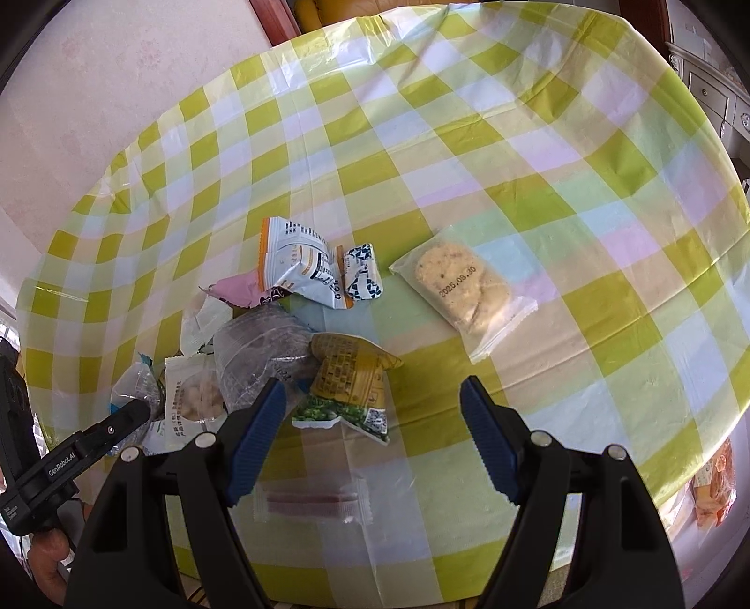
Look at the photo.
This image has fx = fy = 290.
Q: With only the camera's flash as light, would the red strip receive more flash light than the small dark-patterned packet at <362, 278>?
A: Yes.
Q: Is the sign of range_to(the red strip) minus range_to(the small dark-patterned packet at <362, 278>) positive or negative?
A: Negative.
